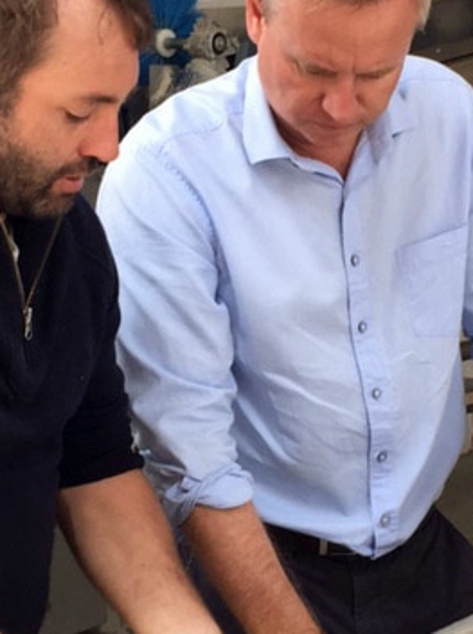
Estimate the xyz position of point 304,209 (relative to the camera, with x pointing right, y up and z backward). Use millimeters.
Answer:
(70, 109, -1458)

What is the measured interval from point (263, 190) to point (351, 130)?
0.35ft

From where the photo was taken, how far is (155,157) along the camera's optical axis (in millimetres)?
1424

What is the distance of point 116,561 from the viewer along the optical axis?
1271 millimetres

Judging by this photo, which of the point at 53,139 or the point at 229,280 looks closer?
the point at 53,139

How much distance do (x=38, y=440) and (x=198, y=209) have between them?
362mm

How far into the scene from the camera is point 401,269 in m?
1.51

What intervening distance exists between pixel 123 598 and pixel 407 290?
47cm

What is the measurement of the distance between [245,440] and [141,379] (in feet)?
0.53

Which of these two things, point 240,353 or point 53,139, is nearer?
point 53,139

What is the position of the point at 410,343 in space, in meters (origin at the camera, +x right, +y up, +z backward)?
(0.18, -0.03, -1.50)

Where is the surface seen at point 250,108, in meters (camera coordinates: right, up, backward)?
(0.01, 0.21, -1.45)

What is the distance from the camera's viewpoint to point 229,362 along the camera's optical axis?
1398 millimetres

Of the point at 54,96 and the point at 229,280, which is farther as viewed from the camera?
the point at 229,280

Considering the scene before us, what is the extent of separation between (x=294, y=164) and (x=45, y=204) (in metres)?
0.43

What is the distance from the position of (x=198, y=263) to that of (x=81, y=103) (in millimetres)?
385

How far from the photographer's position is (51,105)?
3.34ft

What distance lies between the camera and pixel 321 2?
51.3 inches

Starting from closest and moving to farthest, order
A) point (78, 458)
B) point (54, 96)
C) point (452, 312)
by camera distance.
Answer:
point (54, 96), point (78, 458), point (452, 312)

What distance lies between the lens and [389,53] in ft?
4.39

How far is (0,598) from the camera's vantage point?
45.6 inches

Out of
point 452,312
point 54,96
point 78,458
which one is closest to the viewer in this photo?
point 54,96

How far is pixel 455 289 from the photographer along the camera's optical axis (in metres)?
1.55
